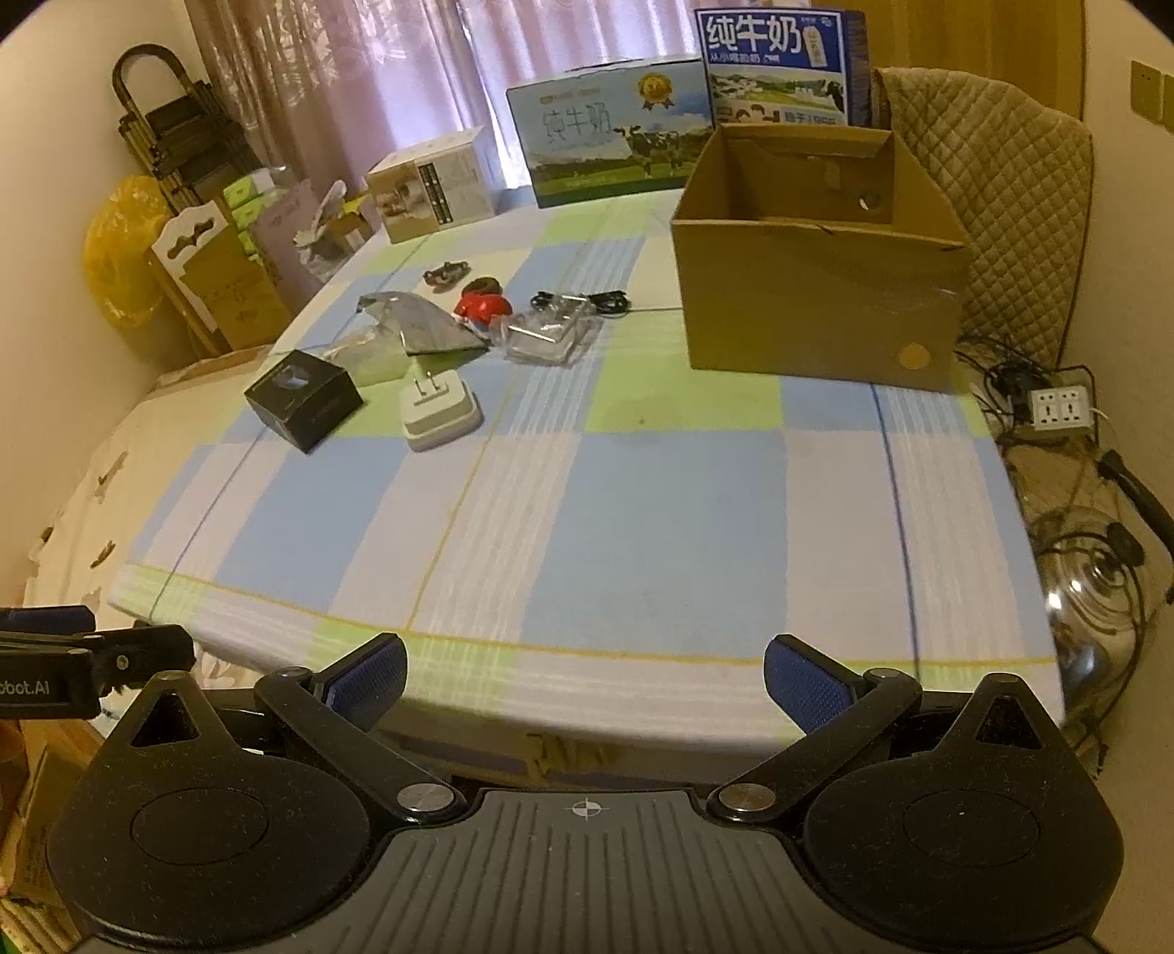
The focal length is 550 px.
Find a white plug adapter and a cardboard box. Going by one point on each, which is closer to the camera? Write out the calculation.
White plug adapter: pixel (438, 409), depth ≈ 42.0 cm
Cardboard box: pixel (825, 260), depth ≈ 31.8 cm
Comparison: 31.8 < 42.0
Closer to the camera: cardboard box
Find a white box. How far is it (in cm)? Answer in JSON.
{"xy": [438, 183], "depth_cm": 70.4}
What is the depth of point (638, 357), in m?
0.46
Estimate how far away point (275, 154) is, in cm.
151.3
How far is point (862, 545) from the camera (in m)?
0.30
